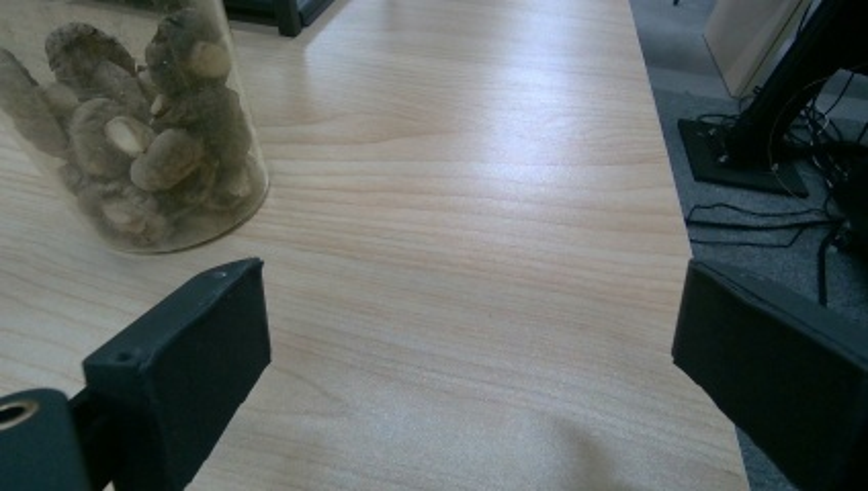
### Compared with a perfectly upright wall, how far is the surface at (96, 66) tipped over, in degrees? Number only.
1

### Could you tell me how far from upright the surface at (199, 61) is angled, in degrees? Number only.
5

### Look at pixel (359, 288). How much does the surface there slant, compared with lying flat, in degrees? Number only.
0

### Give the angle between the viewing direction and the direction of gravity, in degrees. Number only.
41

